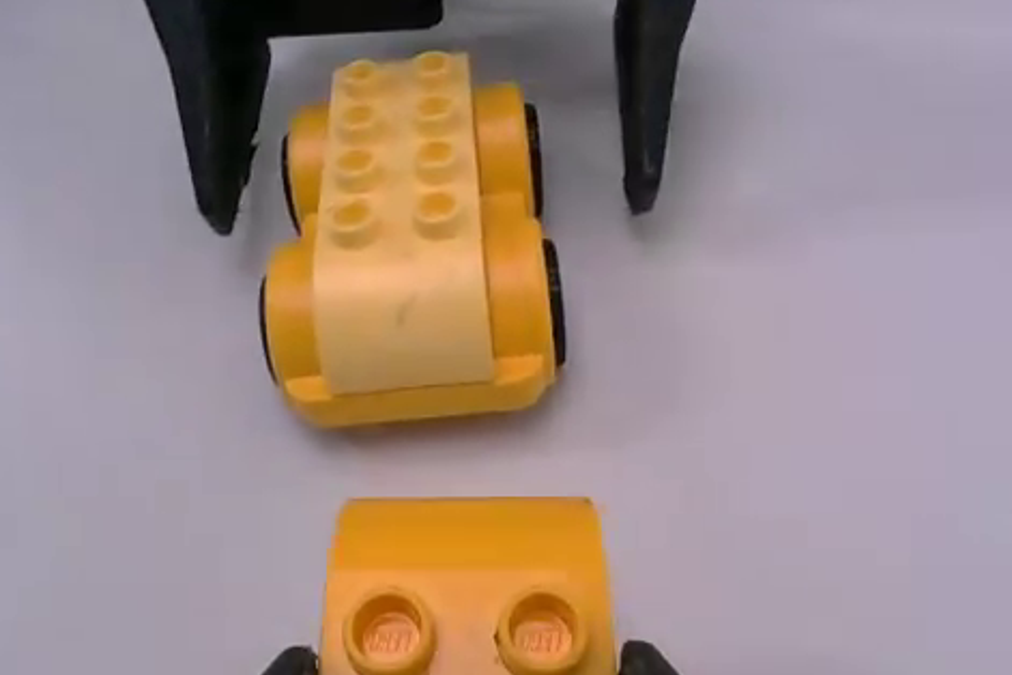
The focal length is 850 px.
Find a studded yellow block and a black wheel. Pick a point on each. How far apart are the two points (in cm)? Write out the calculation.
Studded yellow block: at (413, 306), depth: about 15.4 cm
Black wheel: at (553, 256), depth: about 17.0 cm
Offset across the image: about 2.9 cm
Depth offset = 17.0 - 15.4 = 1.6 cm
Total distance = sqrt(offset across the image^2 + depth offset^2) = sqrt(2.9^2 + 1.6^2) = 3.3 cm
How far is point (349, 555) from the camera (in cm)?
9.9
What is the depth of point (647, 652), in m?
0.088
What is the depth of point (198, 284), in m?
0.215
